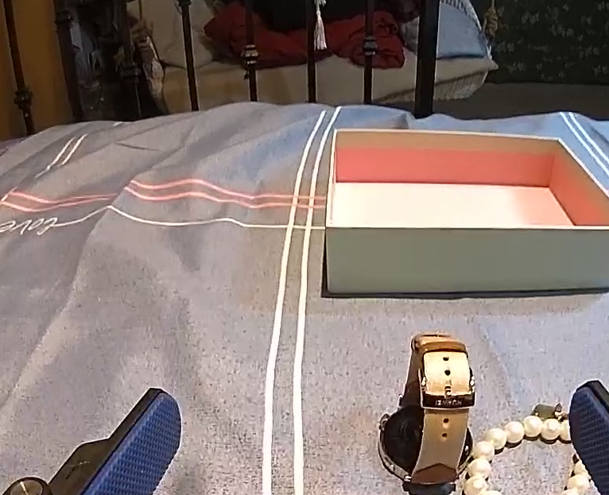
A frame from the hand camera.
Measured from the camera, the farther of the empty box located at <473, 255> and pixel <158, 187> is pixel <158, 187>.
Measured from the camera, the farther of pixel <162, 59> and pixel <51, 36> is pixel <162, 59>.
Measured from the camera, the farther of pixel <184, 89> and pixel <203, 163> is pixel <184, 89>.
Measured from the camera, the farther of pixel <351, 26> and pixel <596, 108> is pixel <596, 108>.
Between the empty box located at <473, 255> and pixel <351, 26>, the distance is 129.5 cm.
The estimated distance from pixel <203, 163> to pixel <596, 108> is 231.6 cm.
